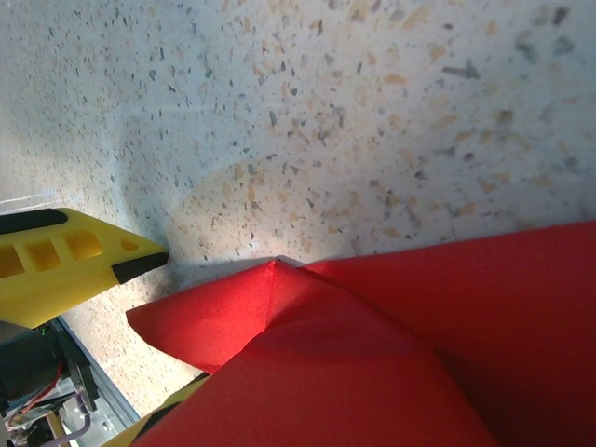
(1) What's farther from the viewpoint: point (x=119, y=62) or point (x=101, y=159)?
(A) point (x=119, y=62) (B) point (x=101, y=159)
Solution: B
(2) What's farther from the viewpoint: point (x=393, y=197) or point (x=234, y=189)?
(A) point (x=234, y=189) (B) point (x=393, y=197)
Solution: A
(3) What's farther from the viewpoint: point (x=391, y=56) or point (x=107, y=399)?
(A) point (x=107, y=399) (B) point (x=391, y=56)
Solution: A
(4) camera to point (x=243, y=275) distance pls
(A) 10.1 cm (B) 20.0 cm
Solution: A
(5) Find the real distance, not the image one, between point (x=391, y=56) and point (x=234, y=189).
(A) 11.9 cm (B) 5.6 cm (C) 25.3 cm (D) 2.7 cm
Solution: B
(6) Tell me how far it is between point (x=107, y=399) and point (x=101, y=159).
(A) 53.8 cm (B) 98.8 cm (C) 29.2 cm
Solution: C
